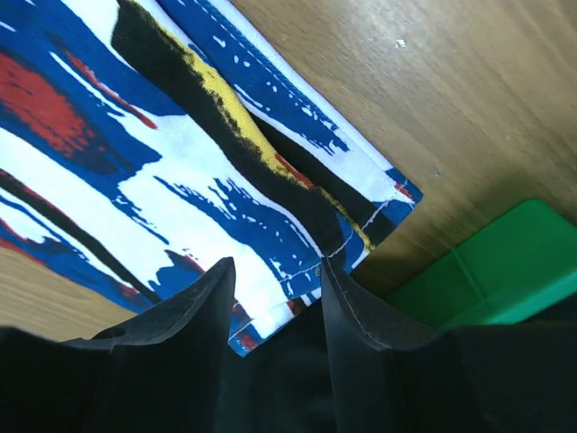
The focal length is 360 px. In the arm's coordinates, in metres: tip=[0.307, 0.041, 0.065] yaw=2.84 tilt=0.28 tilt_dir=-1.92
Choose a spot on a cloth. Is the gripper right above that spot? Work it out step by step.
Cloth: at (167, 148)
Where the gripper would land: (277, 204)
Error right in the picture ~ -0.052 m
Error up in the picture ~ 0.033 m
Picture right, in the arm's axes = (cos(yaw), sin(yaw)) = (cos(2.84), sin(2.84)) = (-0.955, 0.297)
Picture up, in the arm's axes = (-sin(yaw), cos(yaw)) = (-0.297, -0.955)
Move = error right * picture right + error up * picture up = -0.052 * (-0.955, 0.297) + 0.033 * (-0.297, -0.955) = (0.040, -0.047) m
New position = tip + move = (0.307, 0.041) + (0.040, -0.047) = (0.347, -0.006) m
Length of the move = sqrt(0.040**2 + (-0.047)**2) = 0.062 m
Lined up (within 0.02 m)? 0.062 >= 0.02, so no
